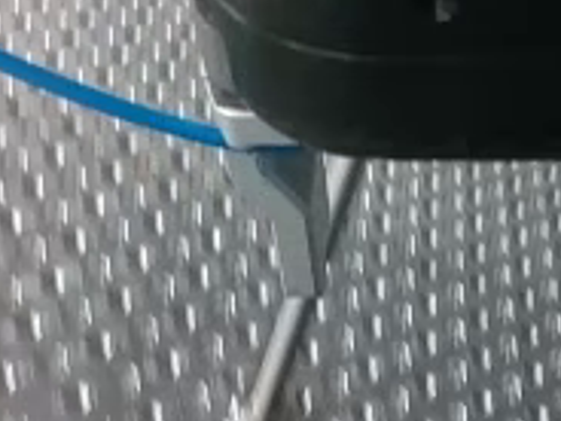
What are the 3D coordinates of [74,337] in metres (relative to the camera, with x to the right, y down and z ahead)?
(-0.059, 0.037, 0.281)

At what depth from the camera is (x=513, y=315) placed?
1.111ft

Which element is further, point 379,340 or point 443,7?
point 379,340

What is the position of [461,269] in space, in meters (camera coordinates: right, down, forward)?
(0.070, 0.023, 0.354)

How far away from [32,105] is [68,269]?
0.292 ft

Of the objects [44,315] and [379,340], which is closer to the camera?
[44,315]

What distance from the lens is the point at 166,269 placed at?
313 mm

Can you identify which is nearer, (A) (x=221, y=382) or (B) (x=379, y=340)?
(A) (x=221, y=382)

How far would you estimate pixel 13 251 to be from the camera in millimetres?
302

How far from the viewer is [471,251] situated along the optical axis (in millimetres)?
364

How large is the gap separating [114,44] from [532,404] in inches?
9.22

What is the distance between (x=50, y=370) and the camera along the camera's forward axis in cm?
27.0

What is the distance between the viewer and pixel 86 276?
0.302 meters

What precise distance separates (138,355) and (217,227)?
6.8 centimetres

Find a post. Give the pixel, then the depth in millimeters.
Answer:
(272, 367), 258 millimeters

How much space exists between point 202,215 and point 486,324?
11.0 cm

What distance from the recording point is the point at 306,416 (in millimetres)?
280

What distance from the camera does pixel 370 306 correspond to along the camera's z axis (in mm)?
324
